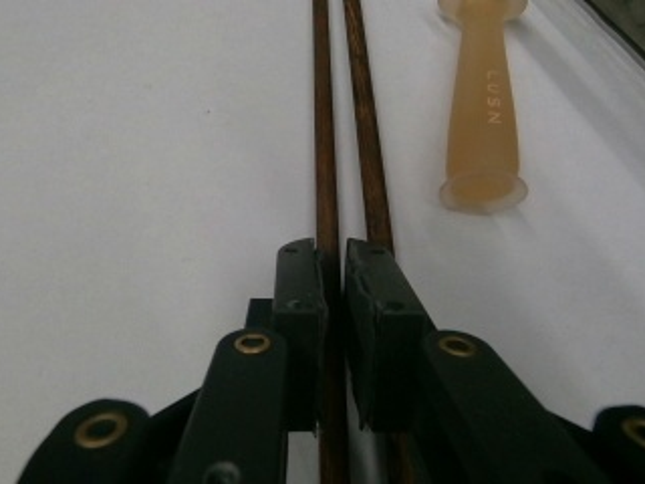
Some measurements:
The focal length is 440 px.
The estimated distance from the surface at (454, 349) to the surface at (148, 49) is 13.5 cm.
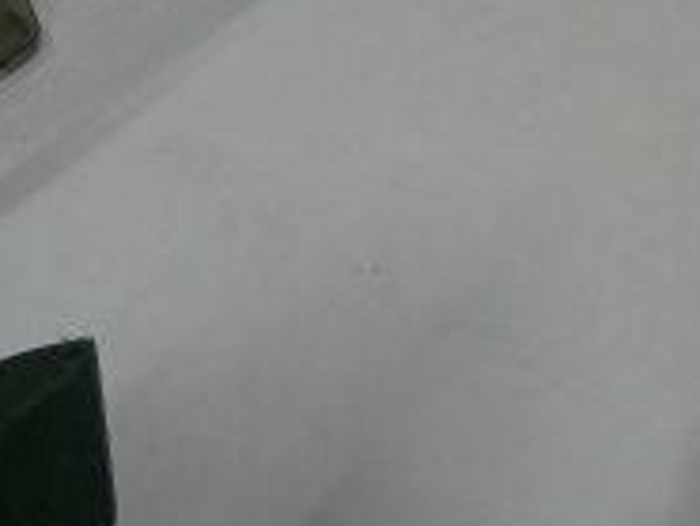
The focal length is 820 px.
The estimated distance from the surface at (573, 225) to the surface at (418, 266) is 3.3 cm.
